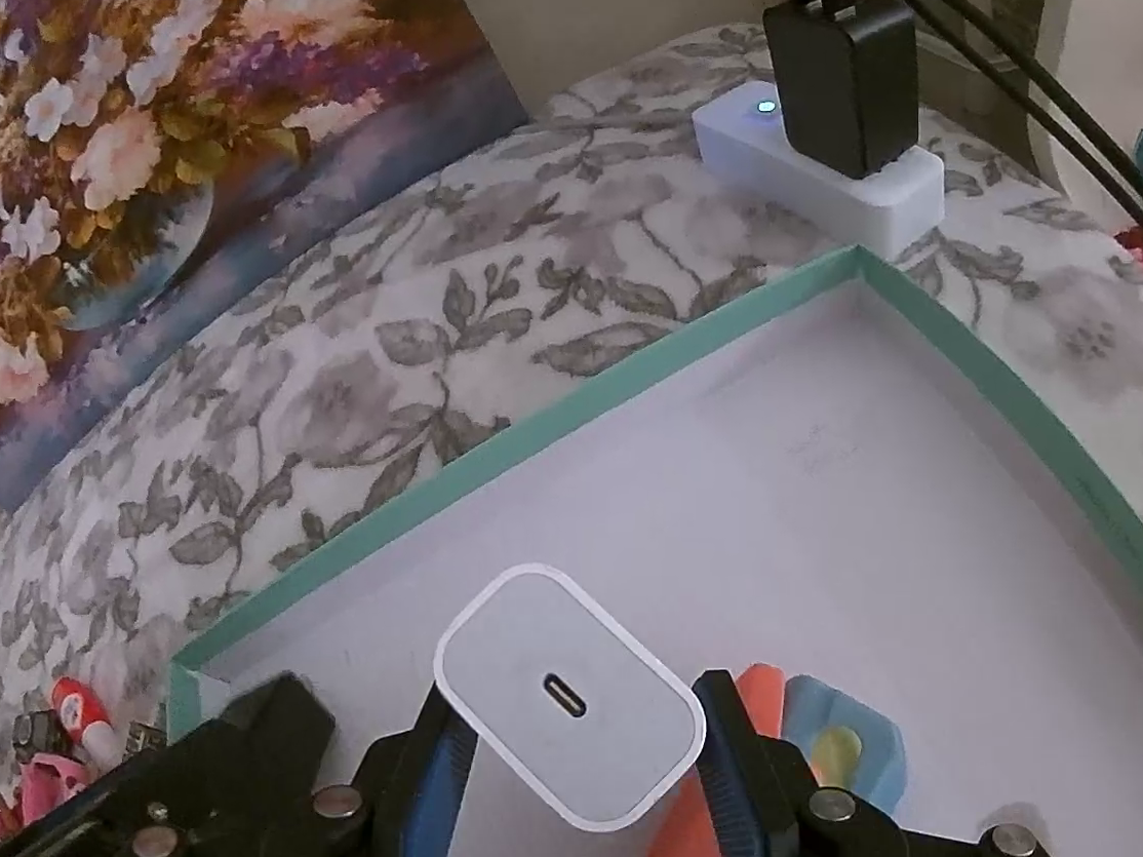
**If the camera moved only as far as the white charger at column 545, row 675 is away, would it still fall short of the white power strip?**
yes

**From the camera's view, the space between the white charger and the white power strip lies on which side of the white charger, right or left?**
right

**Would shoving the tray at column 819, row 481 leftward bring it closer to the middle of the picture?**
yes

**Mirror this picture across its vertical midline: is the tray at column 819, row 481 now right or left of centre?**
left

**If a pointer landed on the white charger when it was meant for the white power strip, which direction would correct it, right or left?**
right

**Using a heat-style depth colormap where near is light and far is dark, would the white power strip or the white charger be the lighter patch? Answer the white charger or the white power strip.**
the white charger

